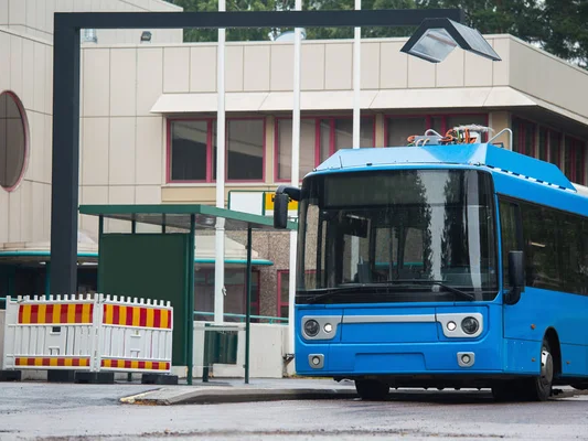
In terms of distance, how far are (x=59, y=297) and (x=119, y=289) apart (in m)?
1.40

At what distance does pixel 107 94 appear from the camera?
1634 inches

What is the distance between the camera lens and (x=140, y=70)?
41302mm

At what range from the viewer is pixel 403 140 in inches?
1605

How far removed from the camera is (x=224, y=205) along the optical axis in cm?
3938

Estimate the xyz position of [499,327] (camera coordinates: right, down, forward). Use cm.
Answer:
(235, 123, 1846)

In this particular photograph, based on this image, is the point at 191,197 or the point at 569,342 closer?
the point at 569,342

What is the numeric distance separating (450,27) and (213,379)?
8210 mm

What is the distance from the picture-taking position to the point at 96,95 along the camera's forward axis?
4150cm

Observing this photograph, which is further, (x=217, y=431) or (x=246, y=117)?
(x=246, y=117)

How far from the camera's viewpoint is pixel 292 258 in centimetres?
3553

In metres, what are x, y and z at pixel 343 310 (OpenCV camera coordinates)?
(0.58, 1.05, 18.83)

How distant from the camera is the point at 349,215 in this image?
1908cm

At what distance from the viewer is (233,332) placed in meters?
24.5

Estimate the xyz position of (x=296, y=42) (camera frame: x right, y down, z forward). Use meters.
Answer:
(0.05, -3.96, 35.91)

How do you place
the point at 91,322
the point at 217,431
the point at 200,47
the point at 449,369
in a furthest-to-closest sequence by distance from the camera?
the point at 200,47 → the point at 91,322 → the point at 449,369 → the point at 217,431

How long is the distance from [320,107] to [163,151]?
4455 millimetres

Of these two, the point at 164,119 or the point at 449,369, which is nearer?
the point at 449,369

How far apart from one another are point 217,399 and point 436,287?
9.45ft

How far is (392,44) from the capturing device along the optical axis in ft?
131

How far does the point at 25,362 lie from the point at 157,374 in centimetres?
183

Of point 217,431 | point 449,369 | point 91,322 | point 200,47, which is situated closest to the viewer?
point 217,431

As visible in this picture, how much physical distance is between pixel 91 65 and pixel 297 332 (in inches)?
925
